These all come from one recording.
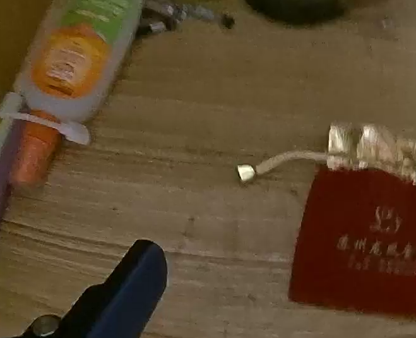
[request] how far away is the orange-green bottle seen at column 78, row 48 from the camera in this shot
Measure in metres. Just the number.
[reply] 0.220
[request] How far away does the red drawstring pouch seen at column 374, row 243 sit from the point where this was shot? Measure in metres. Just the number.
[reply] 0.169
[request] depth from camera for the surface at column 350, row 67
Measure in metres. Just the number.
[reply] 0.237
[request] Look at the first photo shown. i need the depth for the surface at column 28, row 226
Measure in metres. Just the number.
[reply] 0.199
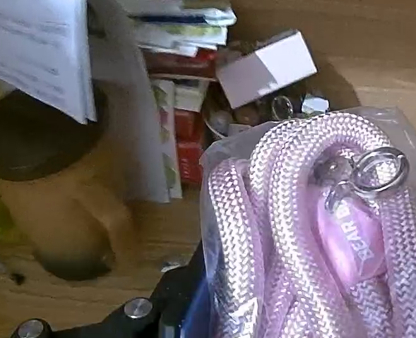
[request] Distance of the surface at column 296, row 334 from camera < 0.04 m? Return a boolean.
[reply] false
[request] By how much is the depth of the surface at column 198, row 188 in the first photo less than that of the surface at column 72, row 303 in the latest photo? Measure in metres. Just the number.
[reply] 0.051
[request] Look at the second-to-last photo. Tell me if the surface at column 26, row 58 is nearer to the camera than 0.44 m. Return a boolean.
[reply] true
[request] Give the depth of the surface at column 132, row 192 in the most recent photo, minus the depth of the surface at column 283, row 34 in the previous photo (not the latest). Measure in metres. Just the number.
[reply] 0.065
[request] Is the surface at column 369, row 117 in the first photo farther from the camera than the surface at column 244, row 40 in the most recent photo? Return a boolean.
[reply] false
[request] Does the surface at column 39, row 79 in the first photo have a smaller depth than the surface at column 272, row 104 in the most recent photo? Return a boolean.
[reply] true
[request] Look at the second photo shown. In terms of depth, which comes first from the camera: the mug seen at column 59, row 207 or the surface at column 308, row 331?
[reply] surface at column 308, row 331
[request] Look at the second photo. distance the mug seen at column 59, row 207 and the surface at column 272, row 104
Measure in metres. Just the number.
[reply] 0.175
